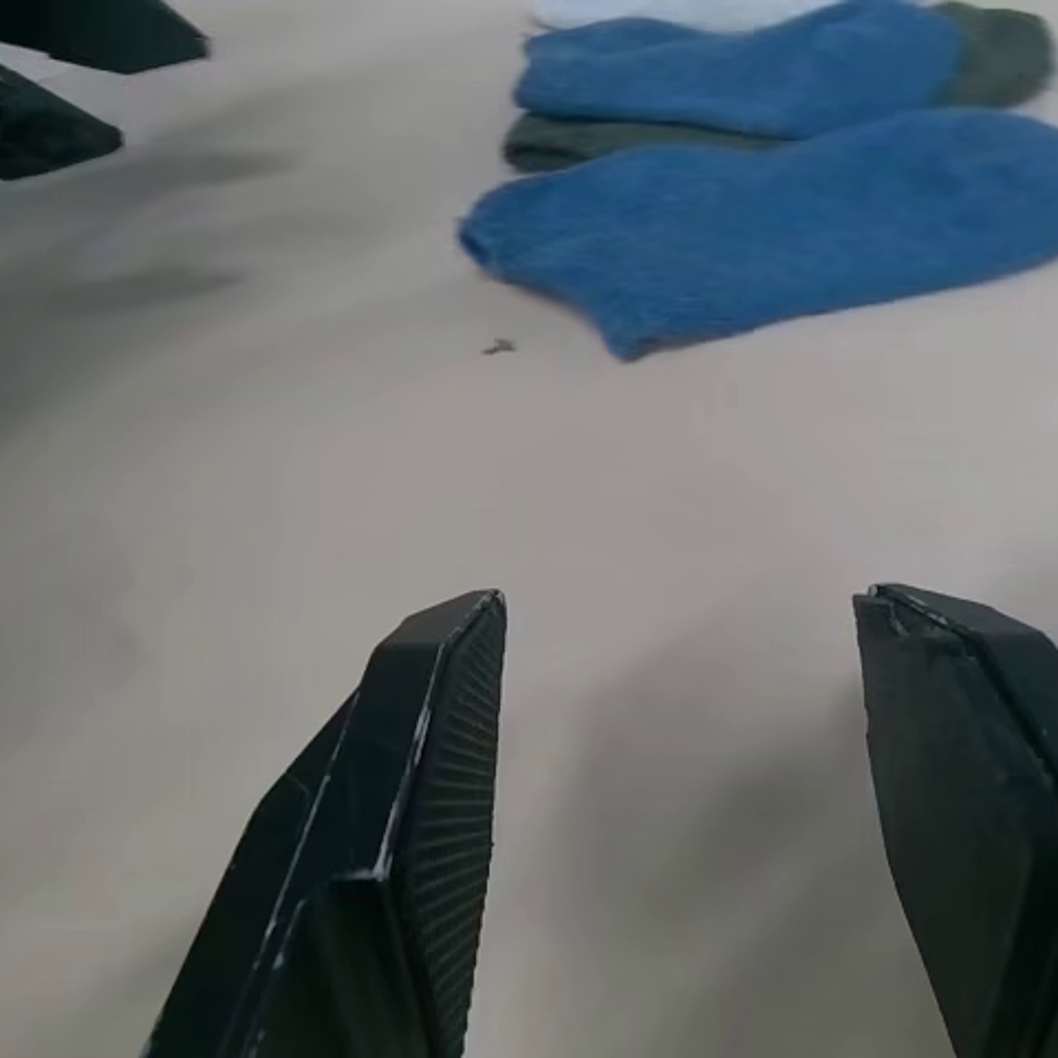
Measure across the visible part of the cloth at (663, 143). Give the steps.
Real size ≈ 9.6 cm
Endpoints: (505, 143), (783, 143)
Size in pixels = 783 - 505 = 278 px
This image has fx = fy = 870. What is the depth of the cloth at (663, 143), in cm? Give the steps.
Depth = focal length × real size / size in pixels = 870 × 9.6 / 278 = 30.0 cm
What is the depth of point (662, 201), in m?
0.249
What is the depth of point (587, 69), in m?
0.313
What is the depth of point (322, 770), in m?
0.066
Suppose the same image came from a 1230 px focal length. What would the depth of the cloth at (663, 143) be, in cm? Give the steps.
Depth = focal length × real size / size in pixels = 1230 × 9.6 / 278 = 42.5 cm
